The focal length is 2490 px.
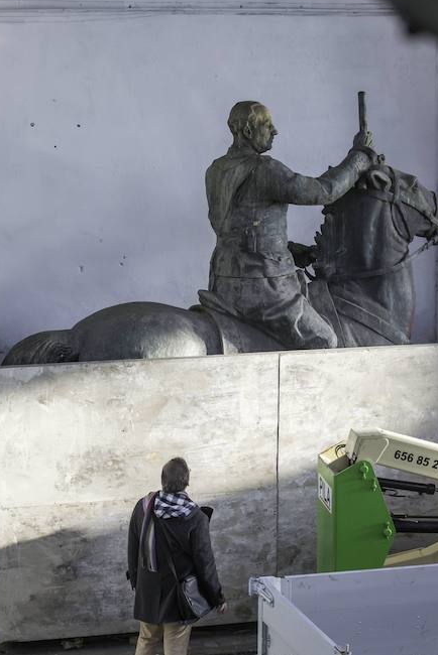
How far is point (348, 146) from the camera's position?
57.3 feet

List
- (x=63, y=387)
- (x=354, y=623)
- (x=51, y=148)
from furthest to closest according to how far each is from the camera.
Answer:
(x=51, y=148) → (x=63, y=387) → (x=354, y=623)

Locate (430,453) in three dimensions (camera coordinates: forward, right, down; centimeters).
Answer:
(1232, 105, 63)

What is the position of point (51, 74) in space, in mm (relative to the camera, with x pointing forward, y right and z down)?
(15931, -1071, -1627)

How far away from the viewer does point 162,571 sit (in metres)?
11.6

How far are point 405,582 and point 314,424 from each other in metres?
3.19

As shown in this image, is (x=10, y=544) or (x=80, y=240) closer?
(x=10, y=544)

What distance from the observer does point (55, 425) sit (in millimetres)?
13111

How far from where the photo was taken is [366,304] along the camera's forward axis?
1485cm

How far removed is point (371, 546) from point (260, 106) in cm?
273

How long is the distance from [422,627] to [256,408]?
9.14ft

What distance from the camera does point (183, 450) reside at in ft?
44.6

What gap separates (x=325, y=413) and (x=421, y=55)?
453cm

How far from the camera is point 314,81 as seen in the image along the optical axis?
17.2 meters

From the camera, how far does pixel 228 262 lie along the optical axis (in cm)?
1414

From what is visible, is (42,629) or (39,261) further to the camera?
(39,261)

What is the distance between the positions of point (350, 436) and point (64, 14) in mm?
4636

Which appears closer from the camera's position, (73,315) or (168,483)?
(168,483)

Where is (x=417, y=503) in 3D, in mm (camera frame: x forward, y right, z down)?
(14370, 1145, 1017)

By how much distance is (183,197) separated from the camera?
55.1 feet

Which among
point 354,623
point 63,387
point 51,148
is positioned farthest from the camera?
point 51,148

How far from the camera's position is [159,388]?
13.3 m

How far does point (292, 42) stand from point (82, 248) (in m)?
2.08
